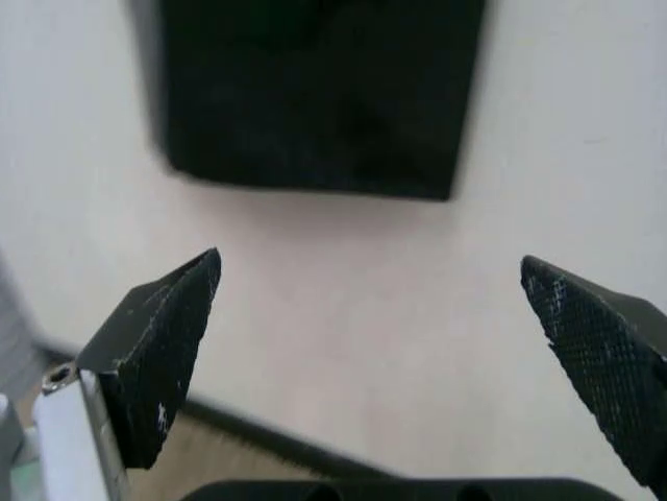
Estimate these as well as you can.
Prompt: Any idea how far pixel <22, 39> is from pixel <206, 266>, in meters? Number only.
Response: 0.419

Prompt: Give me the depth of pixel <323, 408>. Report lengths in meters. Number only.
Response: 0.474

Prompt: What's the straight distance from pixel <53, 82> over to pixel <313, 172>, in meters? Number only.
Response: 0.325

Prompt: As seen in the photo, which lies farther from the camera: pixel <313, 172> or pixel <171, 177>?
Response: pixel <171, 177>

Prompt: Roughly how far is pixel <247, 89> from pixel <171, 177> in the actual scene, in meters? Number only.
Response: 0.175

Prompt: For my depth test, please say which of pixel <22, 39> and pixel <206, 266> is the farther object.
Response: pixel <22, 39>

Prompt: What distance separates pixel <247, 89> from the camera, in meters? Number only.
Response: 0.249

